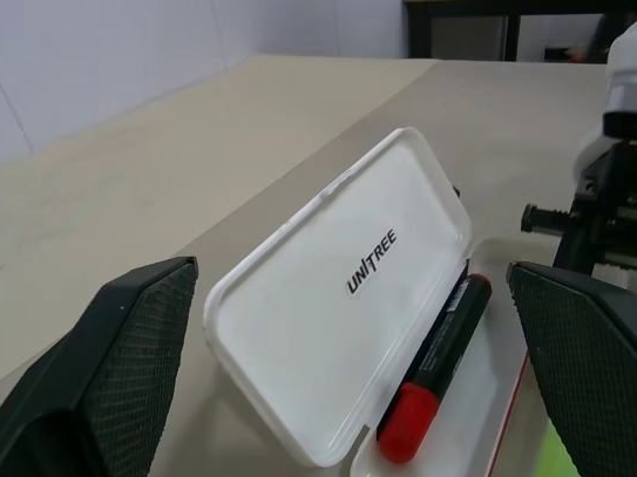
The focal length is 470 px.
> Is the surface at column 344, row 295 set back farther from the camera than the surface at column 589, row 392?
yes
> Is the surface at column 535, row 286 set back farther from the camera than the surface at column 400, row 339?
no
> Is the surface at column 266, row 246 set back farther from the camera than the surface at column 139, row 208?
no
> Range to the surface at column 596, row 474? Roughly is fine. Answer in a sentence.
The camera is 70 mm from the surface at column 596, row 474.
